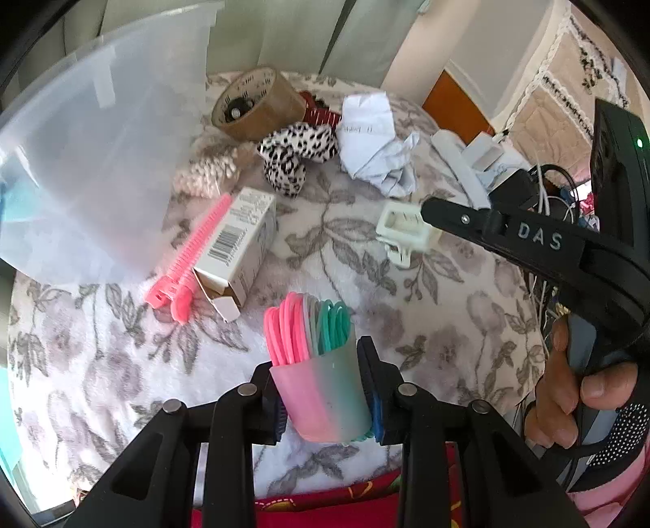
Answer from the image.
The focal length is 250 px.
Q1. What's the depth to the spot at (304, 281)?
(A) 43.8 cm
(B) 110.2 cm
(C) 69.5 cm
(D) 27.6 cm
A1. (D) 27.6 cm

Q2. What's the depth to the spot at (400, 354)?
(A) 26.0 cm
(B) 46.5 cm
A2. (A) 26.0 cm

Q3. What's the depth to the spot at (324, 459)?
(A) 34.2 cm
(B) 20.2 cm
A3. (B) 20.2 cm

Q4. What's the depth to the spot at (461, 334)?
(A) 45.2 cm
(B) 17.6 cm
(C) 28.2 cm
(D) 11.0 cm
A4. (C) 28.2 cm

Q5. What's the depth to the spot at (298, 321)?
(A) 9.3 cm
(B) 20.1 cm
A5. (A) 9.3 cm

